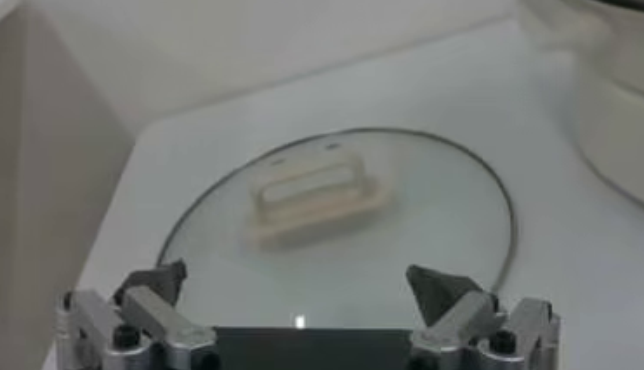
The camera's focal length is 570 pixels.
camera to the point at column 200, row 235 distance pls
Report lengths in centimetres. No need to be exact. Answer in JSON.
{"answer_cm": 49}
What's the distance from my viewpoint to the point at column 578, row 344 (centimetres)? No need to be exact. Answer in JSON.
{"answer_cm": 33}
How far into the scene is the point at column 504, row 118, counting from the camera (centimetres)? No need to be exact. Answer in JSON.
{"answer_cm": 51}
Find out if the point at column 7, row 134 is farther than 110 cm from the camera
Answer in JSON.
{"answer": false}
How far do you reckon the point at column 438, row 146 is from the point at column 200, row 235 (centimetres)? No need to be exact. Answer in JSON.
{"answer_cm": 22}
